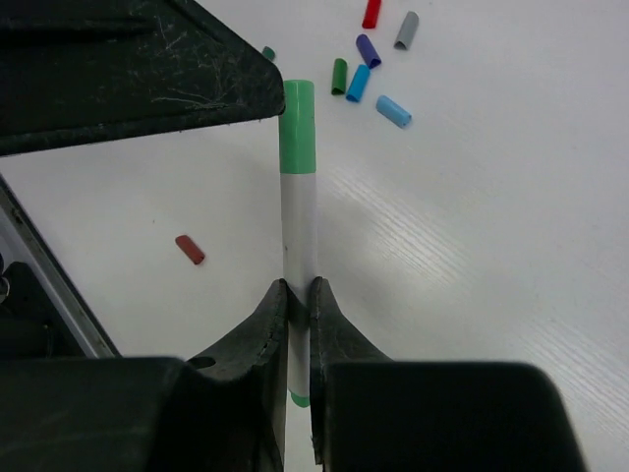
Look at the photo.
how far is the spot at x=326, y=268 from the grey cap located at x=406, y=28 in real life
Roughly is fine.
0.21 m.

Tell which is farther away: the spot at x=130, y=100 or the spot at x=326, y=268.
The spot at x=326, y=268.

Say the depth of the pen located at x=298, y=221. Roughly is fine.
0.14 m.

Tell which is farther away: the spot at x=142, y=198 or the grey cap located at x=406, y=28.
The spot at x=142, y=198.

What distance separates the spot at x=9, y=215 from the camera? Roughly is fine.
0.44 m.

The spot at x=142, y=198 and the spot at x=134, y=281: distance? Roughly is fine.
0.08 m.

